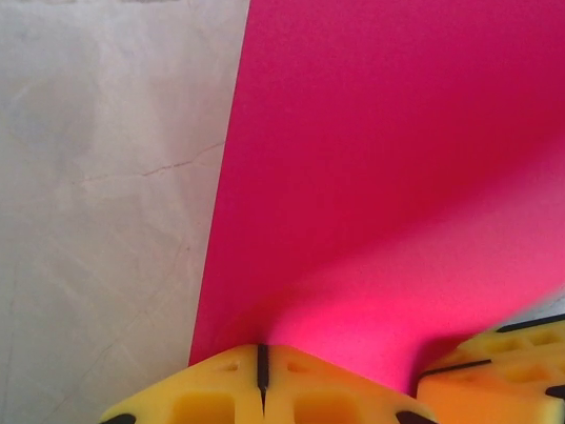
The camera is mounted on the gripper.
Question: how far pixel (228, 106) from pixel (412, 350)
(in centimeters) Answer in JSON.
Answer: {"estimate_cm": 8.9}

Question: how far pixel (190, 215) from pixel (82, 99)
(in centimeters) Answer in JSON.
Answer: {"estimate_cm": 2.7}

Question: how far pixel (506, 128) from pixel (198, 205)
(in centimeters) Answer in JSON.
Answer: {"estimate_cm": 9.0}

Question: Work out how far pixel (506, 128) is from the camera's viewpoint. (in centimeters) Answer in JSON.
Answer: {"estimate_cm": 11.7}

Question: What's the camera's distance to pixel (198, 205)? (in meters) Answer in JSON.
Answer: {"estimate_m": 0.077}

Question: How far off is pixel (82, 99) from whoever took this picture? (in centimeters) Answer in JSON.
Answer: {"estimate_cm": 6.2}

